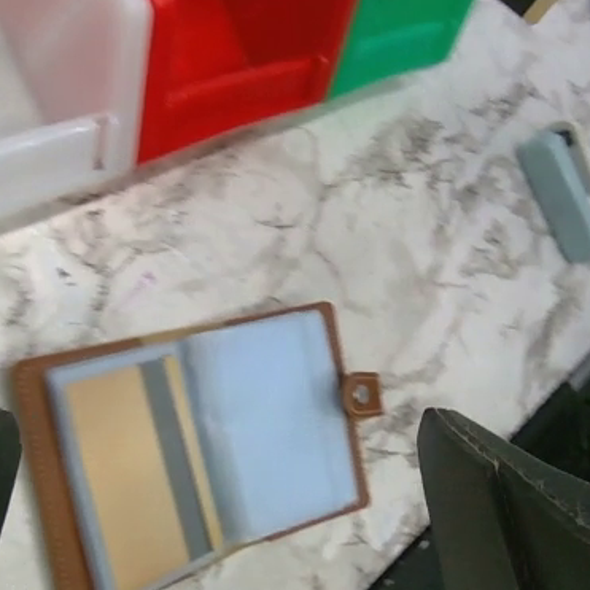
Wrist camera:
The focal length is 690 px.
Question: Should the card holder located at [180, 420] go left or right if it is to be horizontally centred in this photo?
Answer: Right.

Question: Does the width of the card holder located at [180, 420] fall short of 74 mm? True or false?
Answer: False.

